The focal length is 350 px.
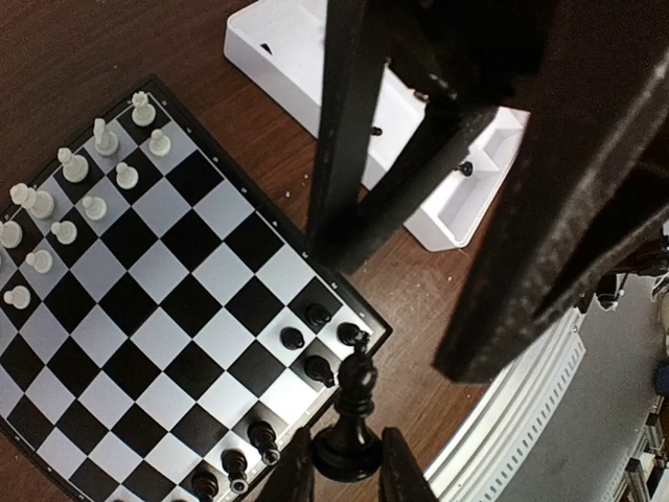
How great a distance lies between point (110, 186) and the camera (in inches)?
8.09

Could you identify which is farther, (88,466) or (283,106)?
(283,106)

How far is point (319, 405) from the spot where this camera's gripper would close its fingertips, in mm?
167

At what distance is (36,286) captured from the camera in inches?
7.06

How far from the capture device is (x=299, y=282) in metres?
0.253

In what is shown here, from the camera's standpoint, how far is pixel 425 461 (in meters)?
0.299

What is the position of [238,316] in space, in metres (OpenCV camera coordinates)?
(-0.072, 0.038, 0.234)

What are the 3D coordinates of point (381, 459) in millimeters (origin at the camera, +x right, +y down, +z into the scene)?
(10, 51, 81)

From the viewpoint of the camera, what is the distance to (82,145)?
0.650ft

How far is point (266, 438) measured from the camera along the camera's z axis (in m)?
0.219

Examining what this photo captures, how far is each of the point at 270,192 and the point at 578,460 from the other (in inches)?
21.97

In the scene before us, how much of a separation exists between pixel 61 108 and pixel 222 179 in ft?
0.528

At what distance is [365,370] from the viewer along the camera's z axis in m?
0.078

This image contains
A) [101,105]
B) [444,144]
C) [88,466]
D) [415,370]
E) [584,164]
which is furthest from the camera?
[415,370]

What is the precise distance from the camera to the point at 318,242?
0.085m

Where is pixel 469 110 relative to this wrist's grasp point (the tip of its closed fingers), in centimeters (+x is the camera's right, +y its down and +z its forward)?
(3.8, -10.0, 0.5)

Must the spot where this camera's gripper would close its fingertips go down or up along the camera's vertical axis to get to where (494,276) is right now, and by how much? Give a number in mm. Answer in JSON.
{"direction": "up", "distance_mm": 51}

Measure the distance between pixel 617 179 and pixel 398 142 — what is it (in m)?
0.294

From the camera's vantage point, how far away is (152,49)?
23.5 centimetres

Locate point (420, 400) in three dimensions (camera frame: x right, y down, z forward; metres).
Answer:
(0.070, 0.127, 0.301)

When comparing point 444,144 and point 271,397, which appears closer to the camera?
point 444,144

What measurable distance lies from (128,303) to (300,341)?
0.124 metres

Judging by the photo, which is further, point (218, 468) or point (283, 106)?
point (283, 106)

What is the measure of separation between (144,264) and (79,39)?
22.3 cm

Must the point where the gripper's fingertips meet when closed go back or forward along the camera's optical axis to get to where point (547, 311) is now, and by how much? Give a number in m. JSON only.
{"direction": "back", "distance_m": 0.041}

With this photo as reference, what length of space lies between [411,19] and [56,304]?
0.257 metres

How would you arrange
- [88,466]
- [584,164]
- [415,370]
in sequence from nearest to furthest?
[584,164], [88,466], [415,370]
